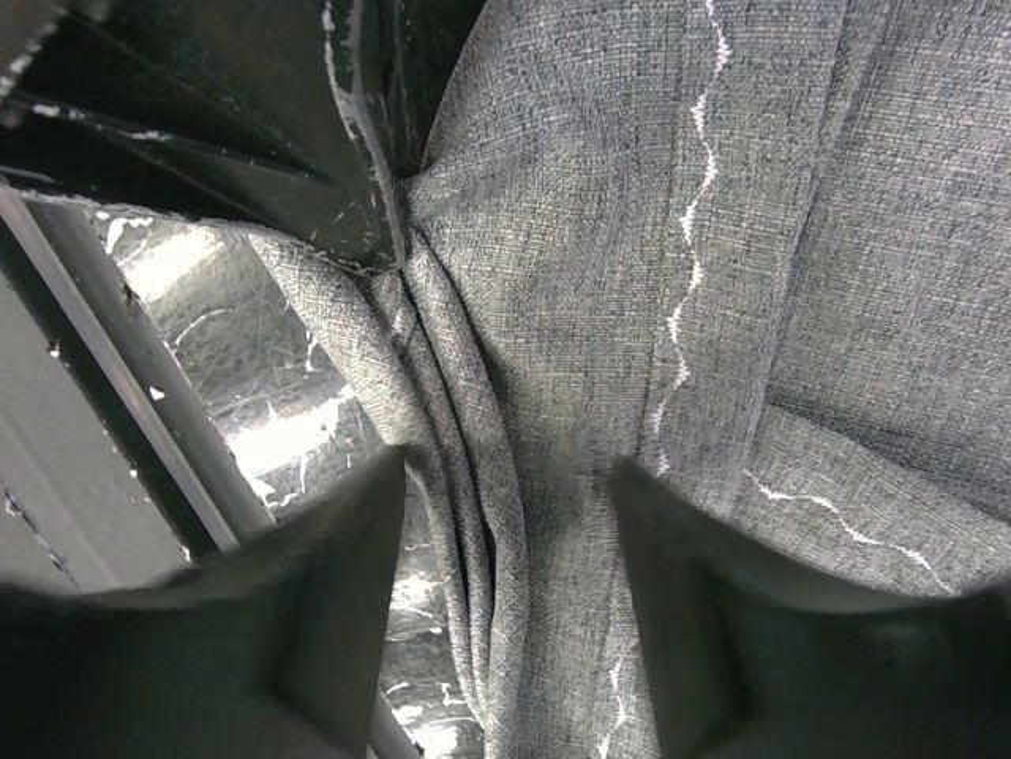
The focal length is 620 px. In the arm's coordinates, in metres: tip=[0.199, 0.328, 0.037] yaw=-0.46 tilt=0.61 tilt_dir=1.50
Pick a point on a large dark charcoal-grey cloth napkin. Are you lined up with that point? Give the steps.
Large dark charcoal-grey cloth napkin: at (711, 256)
Going straight down, the gripper lands at: (508, 461)
Offset right in the picture ≈ 0.044 m
Offset up in the picture ≈ 0.049 m
Picture right, in the arm's axes = (cos(yaw), sin(yaw)) = (cos(-0.46), sin(-0.46)) = (0.896, -0.444)
Picture up, in the arm's axes = (-sin(yaw), cos(yaw)) = (0.444, 0.896)
Move = offset right * picture right + offset up * picture up = 0.044 * (0.896, -0.444) + 0.049 * (0.444, 0.896) = (0.061, 0.024) m
New position = tip + move = (0.199, 0.328) + (0.061, 0.024) = (0.260, 0.352) m
Length of the move = sqrt(0.061^2 + 0.024^2) = 0.066 m
Lined up (within 0.02 m)? 0.066 >= 0.02, so no
